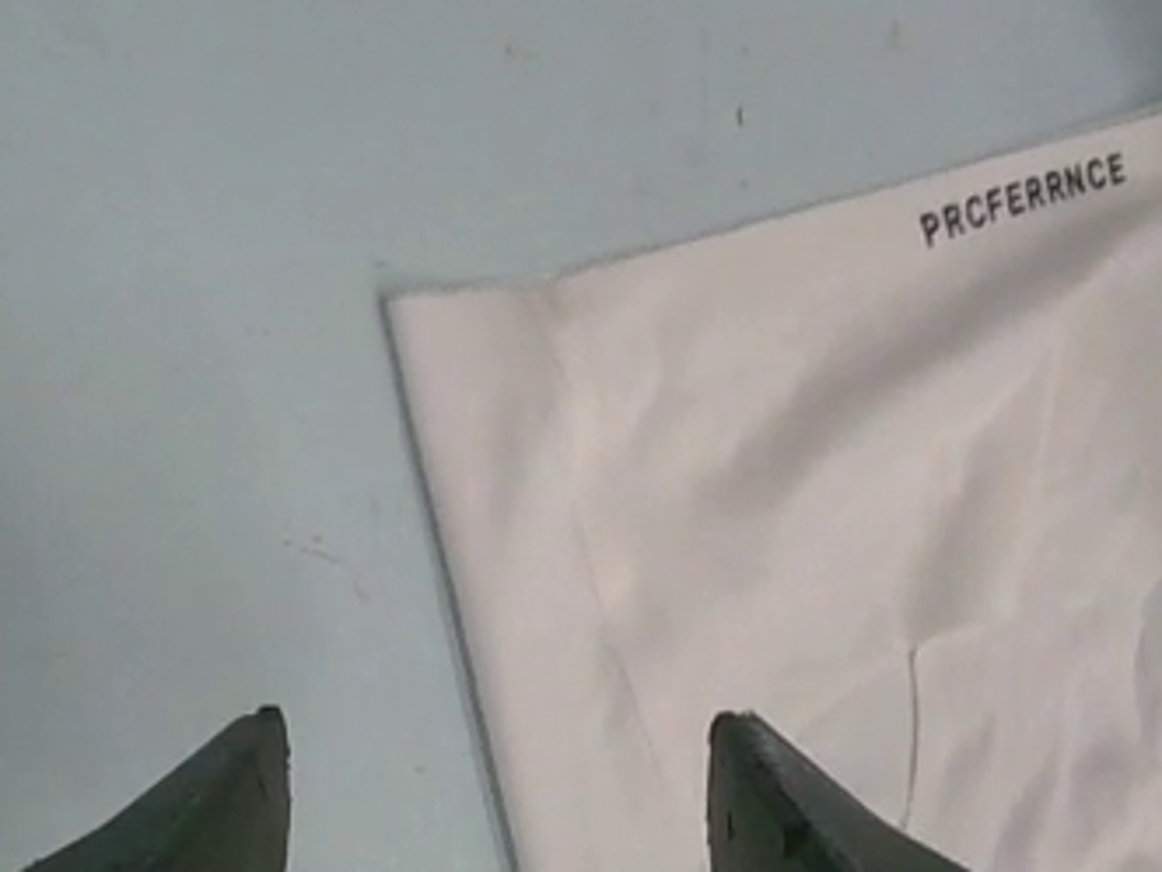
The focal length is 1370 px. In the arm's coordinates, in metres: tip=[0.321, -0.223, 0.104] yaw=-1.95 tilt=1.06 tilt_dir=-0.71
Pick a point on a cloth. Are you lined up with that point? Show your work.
Cloth: at (936, 471)
Where the gripper would land if it went straight down: (218, 737)
Offset right in the image ≈ 0.172 m
Offset up in the image ≈ 0.060 m
Image right, in the arm's axes = (cos(yaw), sin(yaw)) = (cos(-1.95), sin(-1.95)) = (-0.370, -0.929)
Image up, in the arm's axes = (-sin(yaw), cos(yaw)) = (0.929, -0.370)
Move = offset right · image right + offset up · image up = 0.172 · (-0.370, -0.929) + 0.060 · (0.929, -0.370) = (-0.008, -0.182) m
New position = tip + move = (0.321, -0.223) + (-0.008, -0.182) = (0.313, -0.405) m
Distance to move = √((-0.008)² + (-0.182)²) = 0.182 m
Lined up (within 0.02 m)? 0.182 ≥ 0.02, so no
